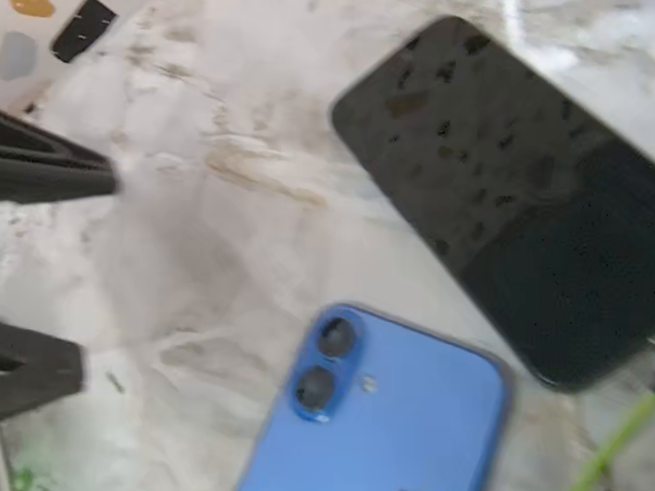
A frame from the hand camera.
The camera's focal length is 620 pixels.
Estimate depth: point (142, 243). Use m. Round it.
0.30 m
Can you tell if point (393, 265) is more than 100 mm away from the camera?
Yes
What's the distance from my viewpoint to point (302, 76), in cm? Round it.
31 cm
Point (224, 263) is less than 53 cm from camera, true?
Yes
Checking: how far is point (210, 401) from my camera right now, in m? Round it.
0.25 m
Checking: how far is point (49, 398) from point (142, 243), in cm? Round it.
15 cm
